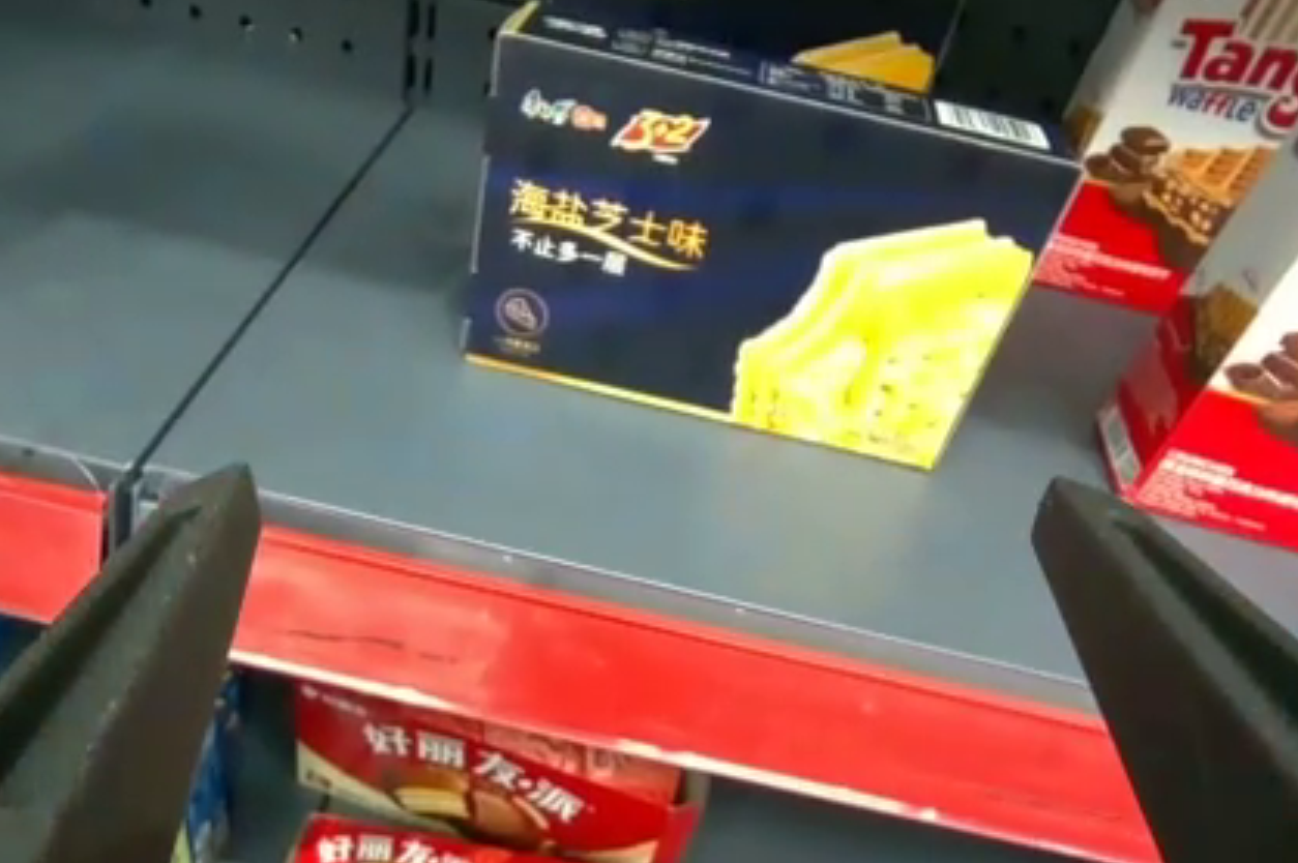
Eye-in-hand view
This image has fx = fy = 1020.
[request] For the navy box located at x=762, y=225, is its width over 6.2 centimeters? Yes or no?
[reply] yes
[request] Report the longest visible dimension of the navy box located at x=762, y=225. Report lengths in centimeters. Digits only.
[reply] 16.6
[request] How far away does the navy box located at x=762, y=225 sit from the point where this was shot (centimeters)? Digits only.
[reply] 30.2
